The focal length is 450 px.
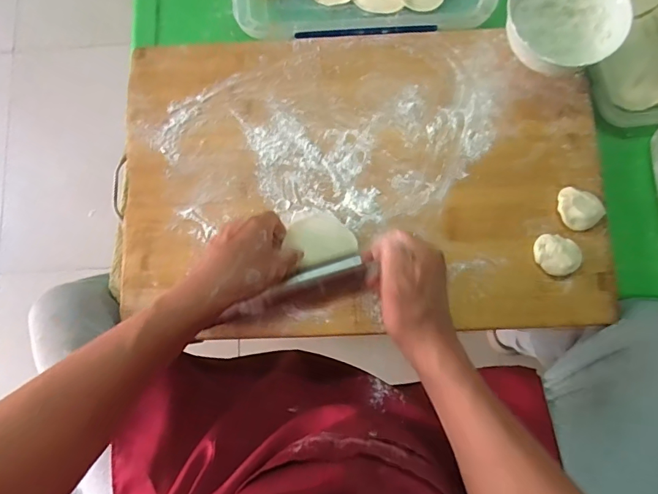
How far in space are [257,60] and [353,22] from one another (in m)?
0.145

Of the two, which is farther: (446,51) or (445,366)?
(446,51)

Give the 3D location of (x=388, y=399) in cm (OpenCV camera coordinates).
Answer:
(7.6, 19.5, 56.9)

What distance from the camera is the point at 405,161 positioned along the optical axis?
21.66 inches

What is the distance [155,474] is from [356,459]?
21.3 centimetres

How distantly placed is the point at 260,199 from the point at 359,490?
33.7 centimetres

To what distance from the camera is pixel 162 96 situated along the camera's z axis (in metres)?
0.569

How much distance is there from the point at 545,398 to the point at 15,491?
48.5 centimetres

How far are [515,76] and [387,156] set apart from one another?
0.195m

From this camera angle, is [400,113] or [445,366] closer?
[445,366]

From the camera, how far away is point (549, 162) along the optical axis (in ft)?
1.795

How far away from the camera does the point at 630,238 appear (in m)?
0.588

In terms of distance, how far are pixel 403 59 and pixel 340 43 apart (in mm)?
84

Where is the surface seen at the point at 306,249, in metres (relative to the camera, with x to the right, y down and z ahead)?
(-0.026, 0.003, 0.523)

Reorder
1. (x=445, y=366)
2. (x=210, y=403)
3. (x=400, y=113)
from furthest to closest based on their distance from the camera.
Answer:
(x=400, y=113), (x=210, y=403), (x=445, y=366)

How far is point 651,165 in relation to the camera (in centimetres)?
56.6

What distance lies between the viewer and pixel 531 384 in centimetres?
52.8

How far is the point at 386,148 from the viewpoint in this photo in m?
0.554

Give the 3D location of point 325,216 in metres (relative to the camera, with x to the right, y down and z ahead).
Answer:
(-0.004, -0.038, 0.547)

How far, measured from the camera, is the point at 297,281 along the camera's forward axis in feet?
1.609

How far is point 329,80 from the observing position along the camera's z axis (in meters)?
0.563

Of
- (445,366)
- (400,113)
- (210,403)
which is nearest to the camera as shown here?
(445,366)
